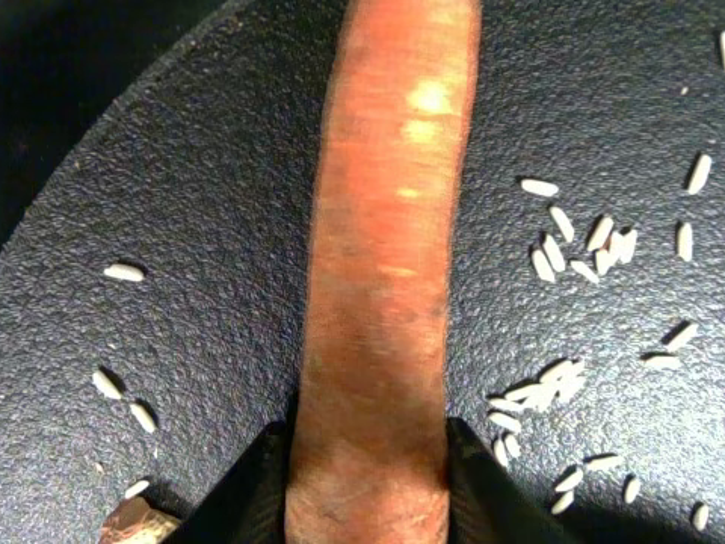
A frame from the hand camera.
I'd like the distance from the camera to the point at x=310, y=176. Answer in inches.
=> Approximately 3 inches.
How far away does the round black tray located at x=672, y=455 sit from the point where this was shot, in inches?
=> Approximately 4 inches.
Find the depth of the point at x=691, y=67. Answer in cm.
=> Approximately 8 centimeters.
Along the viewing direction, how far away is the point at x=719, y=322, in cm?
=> Approximately 9 centimeters.
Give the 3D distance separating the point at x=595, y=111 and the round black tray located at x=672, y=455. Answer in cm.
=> Approximately 7 centimeters.
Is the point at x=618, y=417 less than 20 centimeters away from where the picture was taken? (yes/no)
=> Yes.
